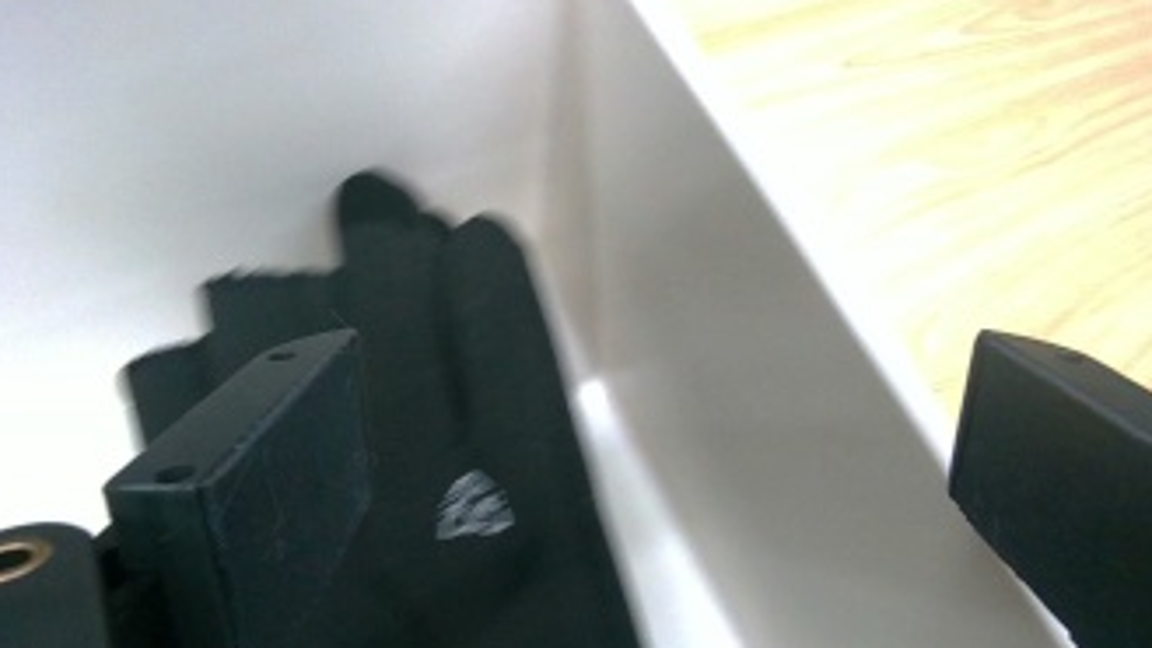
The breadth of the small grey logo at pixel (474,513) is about 1.8 centimeters.
